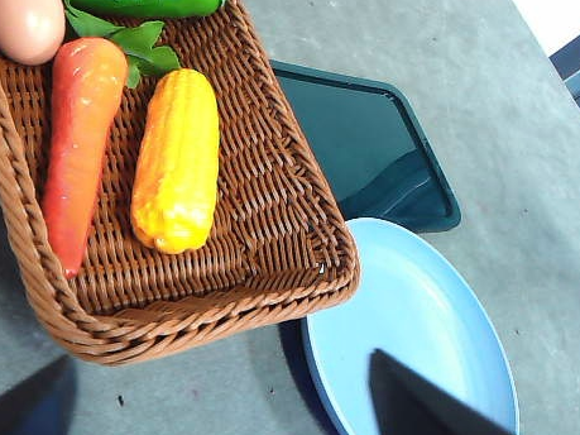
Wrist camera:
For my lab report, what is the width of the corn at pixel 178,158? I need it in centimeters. About 4.5 centimeters across.
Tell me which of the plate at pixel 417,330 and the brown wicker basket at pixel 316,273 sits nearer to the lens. The brown wicker basket is nearer.
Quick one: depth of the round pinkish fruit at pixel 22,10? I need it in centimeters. About 30.8 centimeters from the camera.
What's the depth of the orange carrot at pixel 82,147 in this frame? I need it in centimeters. It's about 29.5 centimeters away.
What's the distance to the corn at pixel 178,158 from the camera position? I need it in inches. Estimated at 12.1 inches.
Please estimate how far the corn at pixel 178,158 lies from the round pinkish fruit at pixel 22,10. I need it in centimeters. Roughly 11.5 centimeters in a straight line.
